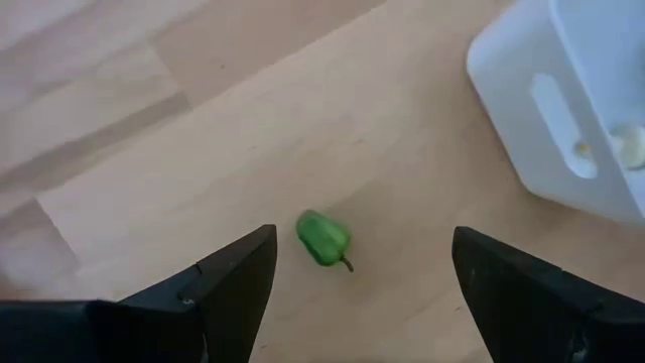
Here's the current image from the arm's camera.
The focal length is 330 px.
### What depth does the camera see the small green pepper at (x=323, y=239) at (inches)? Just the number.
7.8

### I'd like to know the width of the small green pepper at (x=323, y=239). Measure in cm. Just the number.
3.6

